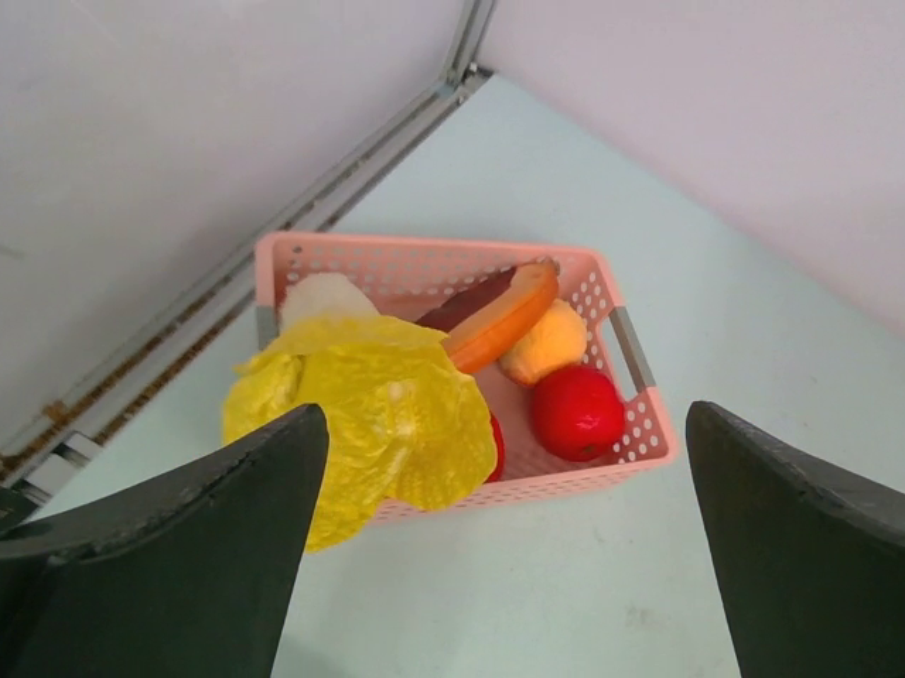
How far forward must the end effector still travel before its fingertips draw level with the basket @ (648, 410)?

18.5cm.

Is the basket @ (648, 410) on the left or right of the gripper as seen in the photo?

Right.

